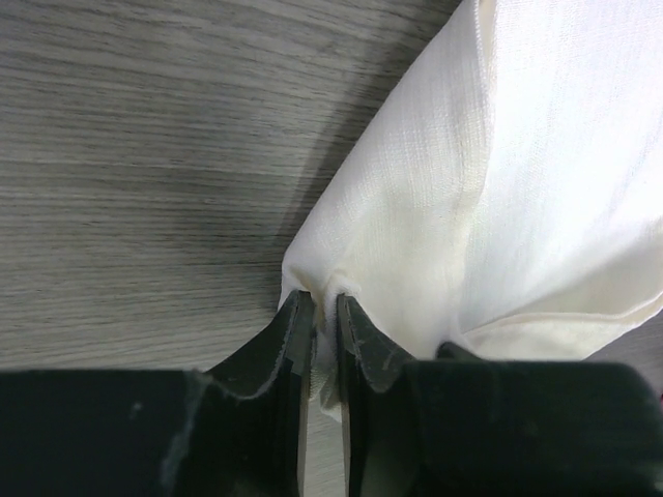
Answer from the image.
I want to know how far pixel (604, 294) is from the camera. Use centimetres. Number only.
25.6
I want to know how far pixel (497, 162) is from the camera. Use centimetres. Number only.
17.2
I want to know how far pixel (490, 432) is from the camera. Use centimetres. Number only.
3.1
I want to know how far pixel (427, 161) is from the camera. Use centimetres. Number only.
15.5
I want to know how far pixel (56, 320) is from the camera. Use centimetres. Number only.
12.3
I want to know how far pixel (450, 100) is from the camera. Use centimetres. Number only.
14.8
